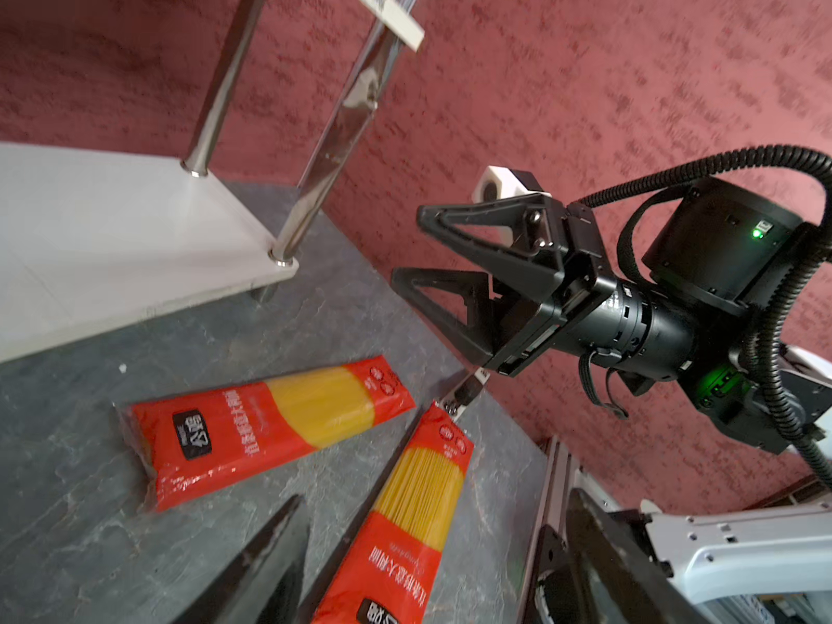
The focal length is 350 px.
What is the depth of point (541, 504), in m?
0.54
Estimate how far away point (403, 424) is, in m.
0.48
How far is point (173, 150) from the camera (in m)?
0.53
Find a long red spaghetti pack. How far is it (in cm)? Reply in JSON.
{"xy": [210, 438], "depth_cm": 29.3}
